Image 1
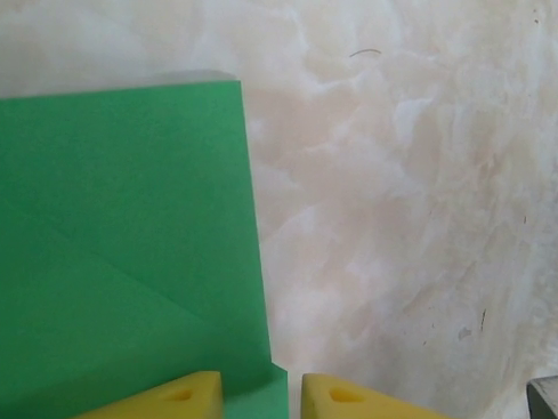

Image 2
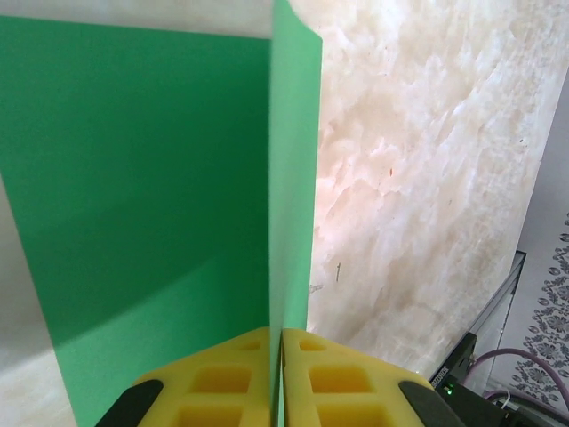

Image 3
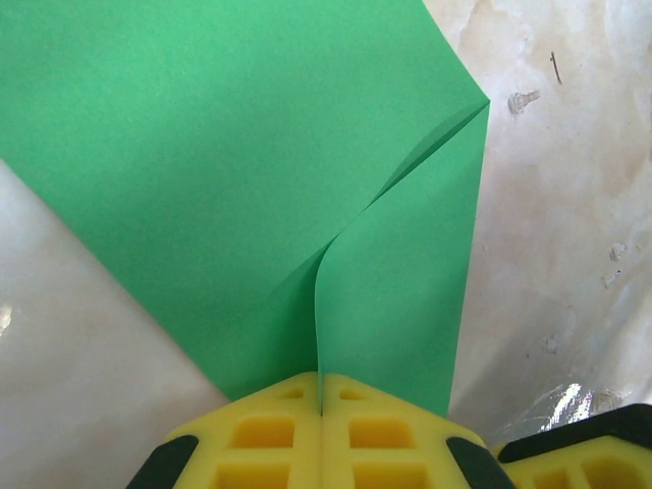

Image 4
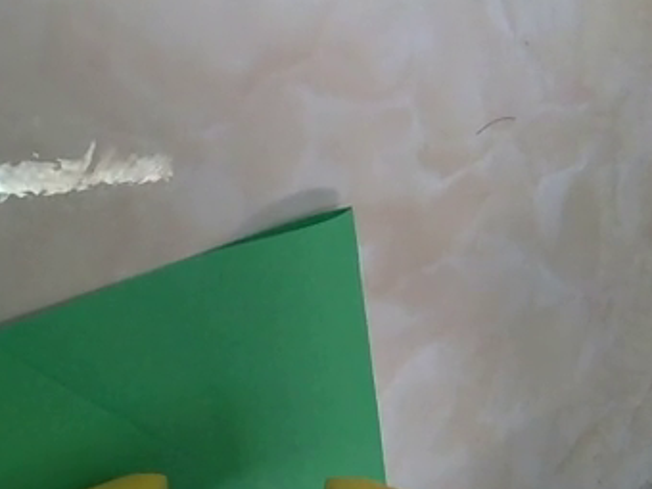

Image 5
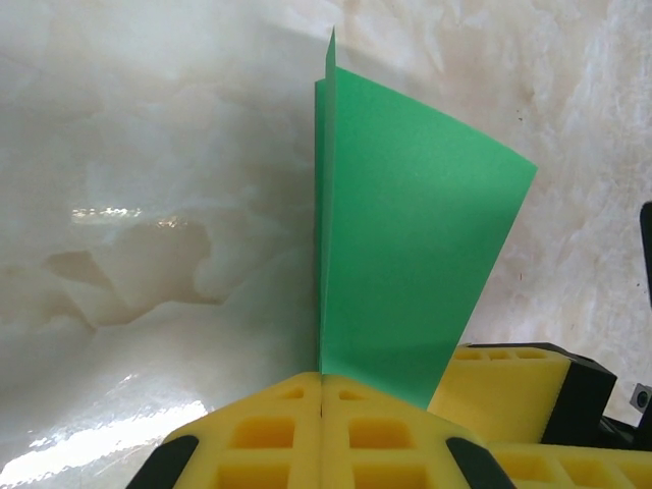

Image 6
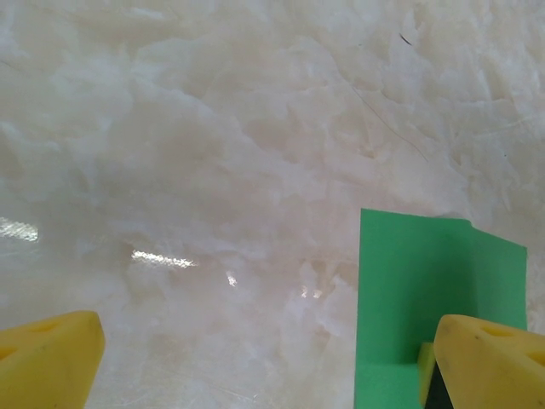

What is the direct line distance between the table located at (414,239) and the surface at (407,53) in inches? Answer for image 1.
~2.3 inches

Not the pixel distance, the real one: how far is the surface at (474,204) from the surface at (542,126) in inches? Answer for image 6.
Around 5.2 inches, point to point.

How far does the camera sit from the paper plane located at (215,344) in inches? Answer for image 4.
It's 3.8 inches away.

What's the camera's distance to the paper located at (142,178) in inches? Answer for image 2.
The paper located at (142,178) sits about 3.6 inches away.

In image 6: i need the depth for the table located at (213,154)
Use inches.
About 6.3 inches.

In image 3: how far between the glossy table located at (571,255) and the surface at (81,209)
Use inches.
approx 5.6 inches

